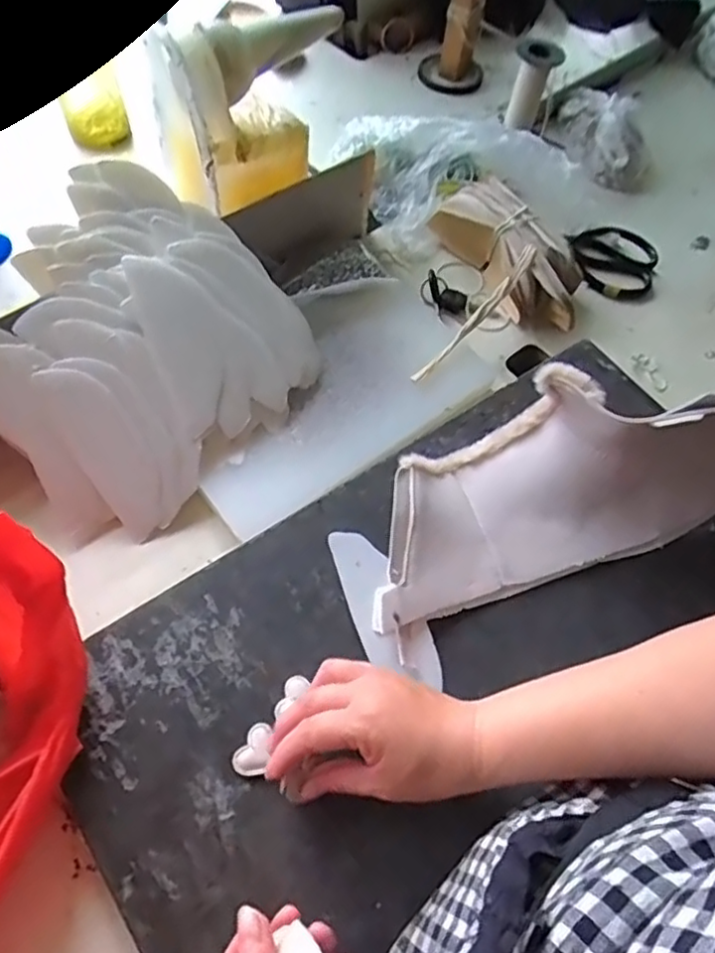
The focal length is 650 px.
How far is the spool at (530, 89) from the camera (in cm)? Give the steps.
Opposite edges: (543, 39), (527, 130)
Real span ≈ 11.2 cm
Apparent span = √((543 - 527)² + (130 - 39)²) = 92 px
Depth = focal length × real span / apparent span = 650 × 11.2 / 92 = 79.1 cm
